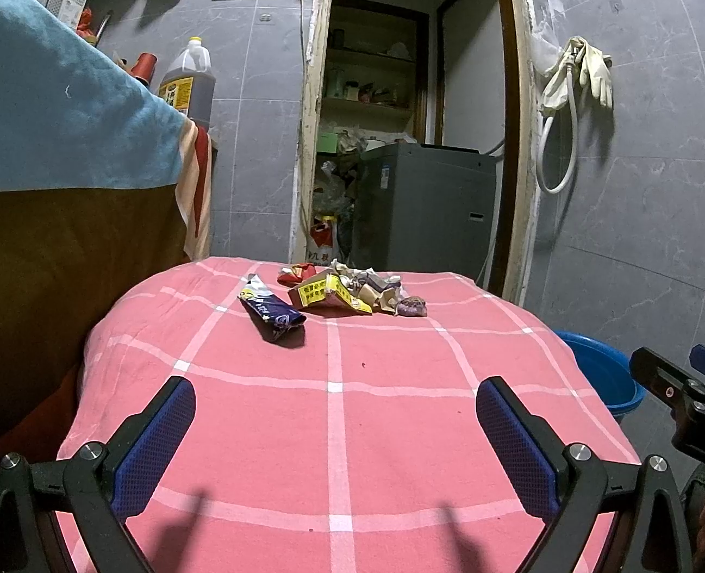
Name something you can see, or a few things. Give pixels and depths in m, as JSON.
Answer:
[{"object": "dark wrapper", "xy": [271, 313], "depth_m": 0.270}]

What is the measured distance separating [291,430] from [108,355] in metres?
0.141

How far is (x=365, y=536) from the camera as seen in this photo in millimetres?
111

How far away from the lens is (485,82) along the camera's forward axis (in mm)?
1337

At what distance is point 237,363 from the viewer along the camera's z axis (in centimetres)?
21.9

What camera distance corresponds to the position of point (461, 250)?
4.439ft

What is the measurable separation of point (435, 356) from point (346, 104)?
2077 millimetres

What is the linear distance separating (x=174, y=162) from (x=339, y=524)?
502 millimetres

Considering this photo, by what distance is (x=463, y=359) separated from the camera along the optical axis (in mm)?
263

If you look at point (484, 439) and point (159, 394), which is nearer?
point (159, 394)

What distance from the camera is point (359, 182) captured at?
161.7 cm

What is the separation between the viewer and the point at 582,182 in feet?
2.715

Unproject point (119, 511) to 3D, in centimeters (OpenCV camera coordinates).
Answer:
(-5.3, 5.3, 4.9)

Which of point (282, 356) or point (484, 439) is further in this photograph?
point (282, 356)

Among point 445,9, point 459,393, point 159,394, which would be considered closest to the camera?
point 159,394

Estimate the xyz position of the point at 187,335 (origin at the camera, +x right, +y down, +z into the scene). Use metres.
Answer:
(-0.127, 0.039, 0.234)

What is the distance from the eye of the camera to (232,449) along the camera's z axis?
0.148m

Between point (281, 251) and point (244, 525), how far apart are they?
771 mm
